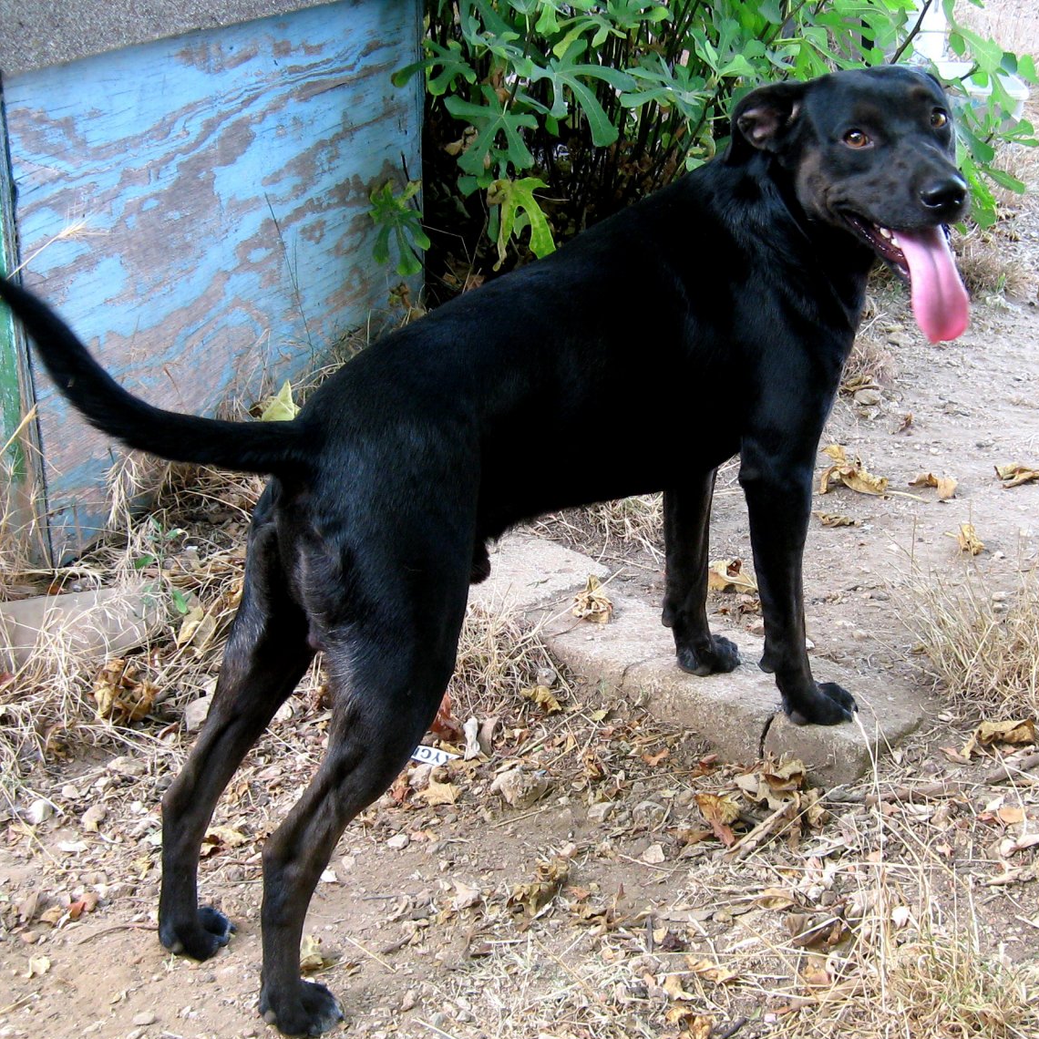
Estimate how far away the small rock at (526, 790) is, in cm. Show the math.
Endpoints: (502, 772), (540, 798)
Actual size ≈ 11.3 cm
Size in pixels = √((540 - 502)² + (798 - 772)²) = 46 px
Focal length ≈ 1330 px
Distance = focal length × actual size / size in pixels = 1330 × 11.3 / 46 = 326.7 cm
